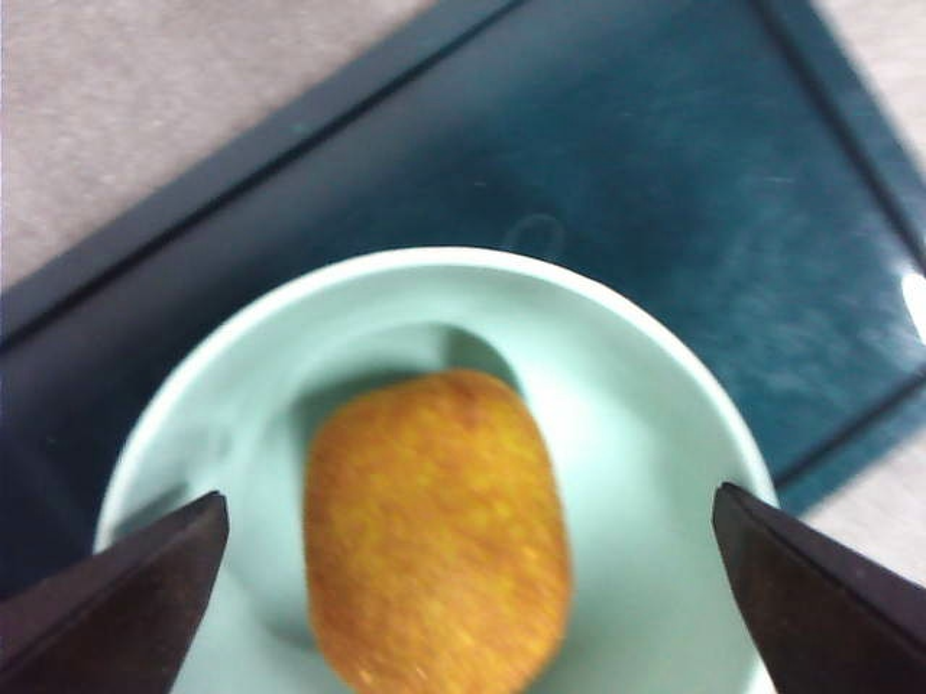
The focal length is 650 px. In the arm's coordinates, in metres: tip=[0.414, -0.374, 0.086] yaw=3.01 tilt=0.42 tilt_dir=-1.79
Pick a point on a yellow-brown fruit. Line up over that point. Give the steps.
Yellow-brown fruit: at (436, 528)
Spot straight below the gripper: (479, 502)
Offset right in the picture ~ -0.008 m
Offset up in the picture ~ -0.005 m
Picture right, in the arm's axes = (cos(yaw), sin(yaw)) = (cos(3.01), sin(3.01)) = (-0.991, 0.131)
Picture up, in the arm's axes = (-sin(yaw), cos(yaw)) = (-0.131, -0.991)
Move = offset right * picture right + offset up * picture up = -0.008 * (-0.991, 0.131) + (-0.005) * (-0.131, -0.991) = (0.009, 0.004) m
Goal = tip + move = (0.414, -0.374) + (0.009, 0.004) = (0.423, -0.370) m
Length of the move = sqrt(0.009**2 + 0.004**2) = 0.010 m
Lined up already (within 0.02 m)? 0.010 < 0.02, so yes
